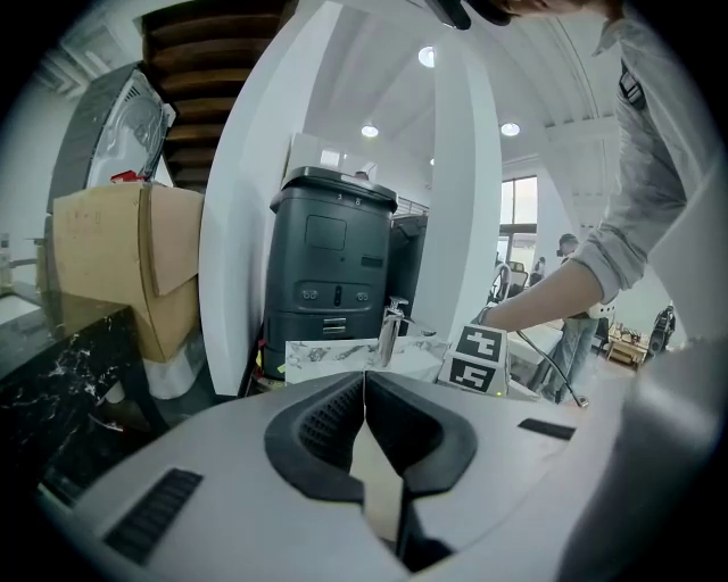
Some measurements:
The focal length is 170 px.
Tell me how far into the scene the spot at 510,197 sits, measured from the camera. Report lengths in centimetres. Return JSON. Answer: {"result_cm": 414.5}
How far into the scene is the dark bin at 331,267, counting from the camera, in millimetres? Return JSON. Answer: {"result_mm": 702}
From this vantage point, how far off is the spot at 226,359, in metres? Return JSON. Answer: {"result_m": 0.530}
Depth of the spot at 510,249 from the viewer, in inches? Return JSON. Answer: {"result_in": 172.3}
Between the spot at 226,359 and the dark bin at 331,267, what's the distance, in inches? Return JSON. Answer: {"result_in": 22.1}
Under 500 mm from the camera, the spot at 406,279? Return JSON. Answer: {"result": false}
